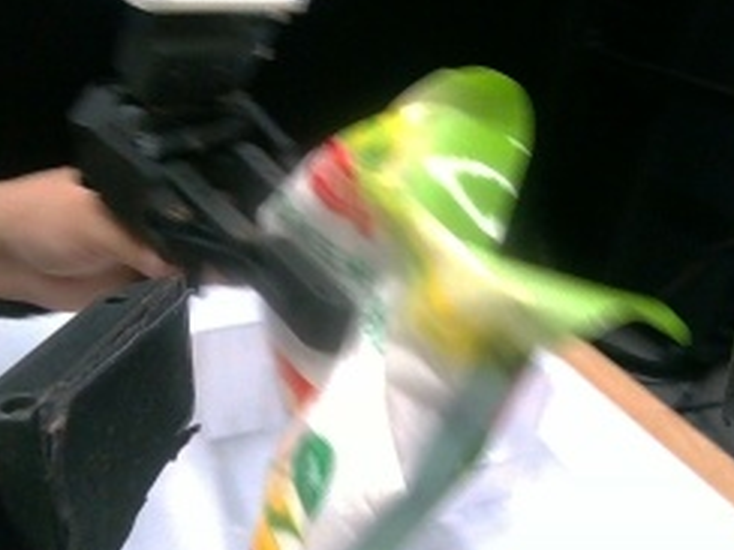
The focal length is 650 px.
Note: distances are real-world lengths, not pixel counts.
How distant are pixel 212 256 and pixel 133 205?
3.7 centimetres

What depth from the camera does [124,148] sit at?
0.229 metres

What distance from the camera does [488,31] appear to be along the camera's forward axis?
50.54 inches

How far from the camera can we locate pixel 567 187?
1630 mm

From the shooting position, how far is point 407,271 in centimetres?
15.8

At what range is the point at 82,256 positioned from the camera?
0.272 metres

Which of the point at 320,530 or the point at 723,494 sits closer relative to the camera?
the point at 320,530

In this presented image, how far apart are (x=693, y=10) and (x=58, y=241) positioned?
137.6 cm

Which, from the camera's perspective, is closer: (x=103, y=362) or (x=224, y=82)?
(x=103, y=362)

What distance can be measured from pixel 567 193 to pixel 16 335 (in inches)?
53.75

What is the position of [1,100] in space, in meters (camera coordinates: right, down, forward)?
(-0.444, -0.212, 0.810)

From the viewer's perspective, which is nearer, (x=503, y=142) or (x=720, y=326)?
(x=503, y=142)

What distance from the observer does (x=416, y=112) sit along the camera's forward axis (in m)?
0.194

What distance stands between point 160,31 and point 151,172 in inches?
1.82

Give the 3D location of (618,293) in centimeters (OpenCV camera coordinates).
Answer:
(62.9, 4.5, 160.7)

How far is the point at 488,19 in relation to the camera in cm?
127.2

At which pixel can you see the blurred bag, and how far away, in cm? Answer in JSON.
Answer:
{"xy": [434, 238], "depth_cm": 14.8}

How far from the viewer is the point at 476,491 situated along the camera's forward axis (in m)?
0.441
